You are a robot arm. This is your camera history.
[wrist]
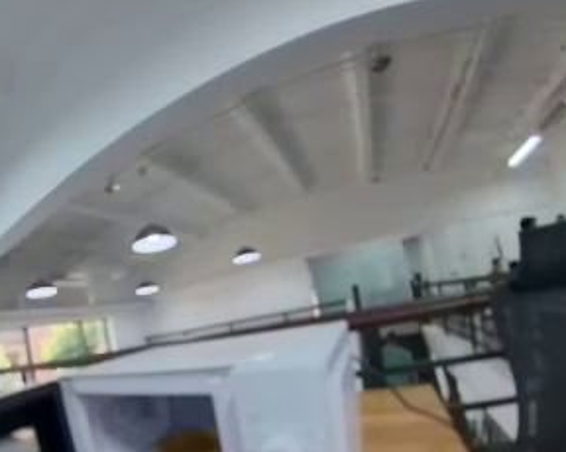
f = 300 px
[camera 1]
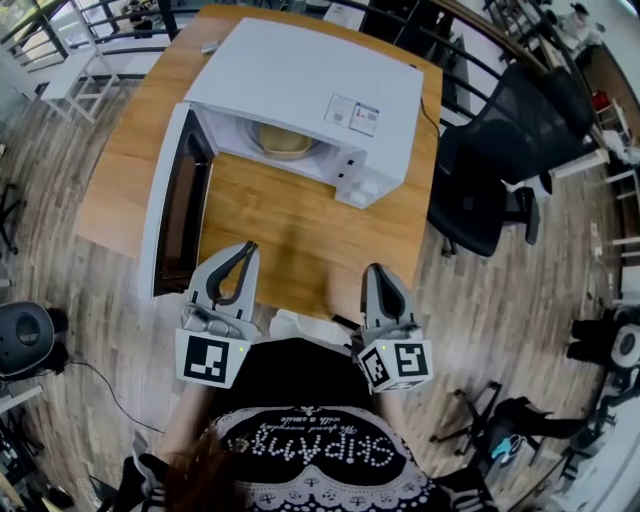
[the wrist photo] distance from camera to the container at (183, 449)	0.37 m
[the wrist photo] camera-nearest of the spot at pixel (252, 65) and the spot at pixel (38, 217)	The spot at pixel (252, 65)
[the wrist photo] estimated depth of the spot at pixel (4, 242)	1.96 m
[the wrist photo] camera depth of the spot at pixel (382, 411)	0.66 m
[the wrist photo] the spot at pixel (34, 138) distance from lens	1.90 m
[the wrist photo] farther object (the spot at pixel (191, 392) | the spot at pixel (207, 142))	The spot at pixel (207, 142)
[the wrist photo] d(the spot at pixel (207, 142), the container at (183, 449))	4.53 m
